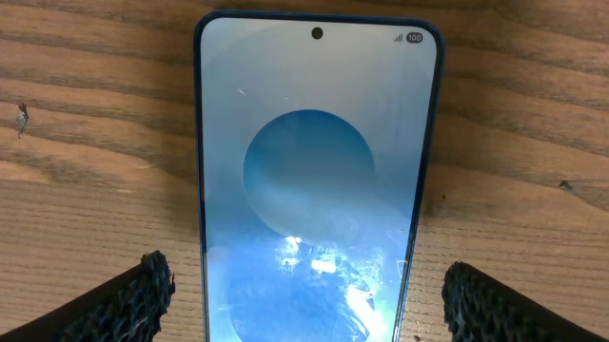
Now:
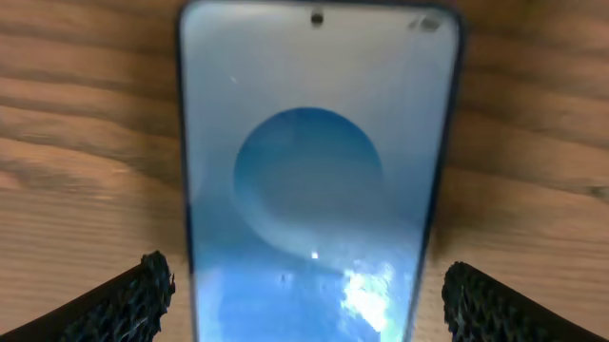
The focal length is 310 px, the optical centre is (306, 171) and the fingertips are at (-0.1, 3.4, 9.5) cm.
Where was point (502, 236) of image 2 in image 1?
[482, 224]
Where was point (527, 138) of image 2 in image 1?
[503, 136]
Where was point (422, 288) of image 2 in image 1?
[411, 273]
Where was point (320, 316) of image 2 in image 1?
[319, 300]
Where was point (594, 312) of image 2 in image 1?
[570, 295]
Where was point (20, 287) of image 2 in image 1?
[44, 274]
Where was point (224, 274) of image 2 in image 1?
[233, 259]
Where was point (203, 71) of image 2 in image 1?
[218, 78]
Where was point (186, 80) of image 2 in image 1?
[203, 86]
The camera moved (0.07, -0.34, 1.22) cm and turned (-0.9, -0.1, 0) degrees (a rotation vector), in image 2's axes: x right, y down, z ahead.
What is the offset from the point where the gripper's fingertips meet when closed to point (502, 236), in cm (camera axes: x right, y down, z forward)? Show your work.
In image 1: (482, 224)
Lens distortion: small
Without the rotation = (482, 224) rotated by (0.9, 0.1, 0) degrees = (482, 219)
Disparity in x = 482 - 502 = -20 px
Pixels from centre = 482 - 306 = 176 px
Depth = (focal length * move right - pixels from centre * move ahead) / disparity = (310 * 0.07 - 176 * 1.22) / (-20) = (21.7 - 214.72) / (-20) = -193.02 / (-20) = 9.7 cm
Right of the camera = (x - centre x) * depth / focal length = (502 - 306) * 9.7 / 310 = 6.1 cm
Down from the camera = (y - centre y) * depth / focal length = (236 - 171) * 9.7 / 310 = 2.0 cm
Offset = (right, down, depth) - fingertips = (6.1, 2.0, 9.7) - (-0.1, 3.4, 9.5) = (6.2, -1.4, 0.2) cm
Would closing now pinch that exact spot? no
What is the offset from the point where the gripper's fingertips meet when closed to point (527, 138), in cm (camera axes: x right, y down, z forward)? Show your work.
In image 1: (503, 136)
Lens distortion: small
Without the rotation = (503, 136) rotated by (0.9, 0.1, 0) degrees = (504, 131)
Disparity in x = 504 - 527 = -23 px
Pixels from centre = 504 - 306 = 198 px
Depth = (focal length * move right - pixels from centre * move ahead) / disparity = (310 * 0.07 - 198 * 1.22) / (-23) = (21.7 - 241.56) / (-23) = -219.86 / (-23) = 9.6 cm
Right of the camera = (x - centre x) * depth / focal length = (527 - 306) * 9.6 / 310 = 6.8 cm
Down from the camera = (y - centre y) * depth / focal length = (138 - 171) * 9.6 / 310 = -1.0 cm
Offset = (right, down, depth) - fingertips = (6.8, -1.0, 9.6) - (-0.1, 3.4, 9.5) = (6.9, -4.4, 0.1) cm
Would closing now pinch that exact spot? no
